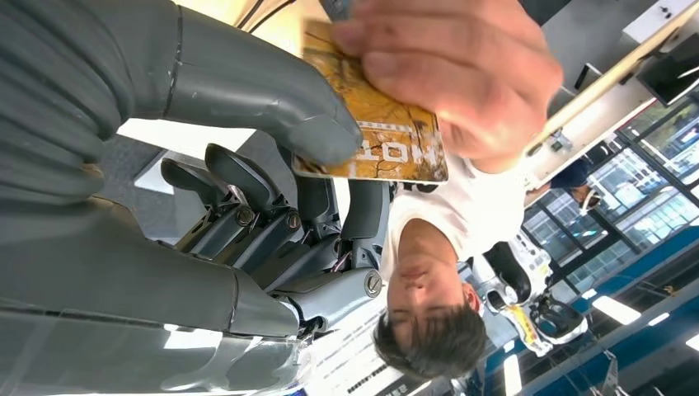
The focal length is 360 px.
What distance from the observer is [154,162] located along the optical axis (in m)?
1.449
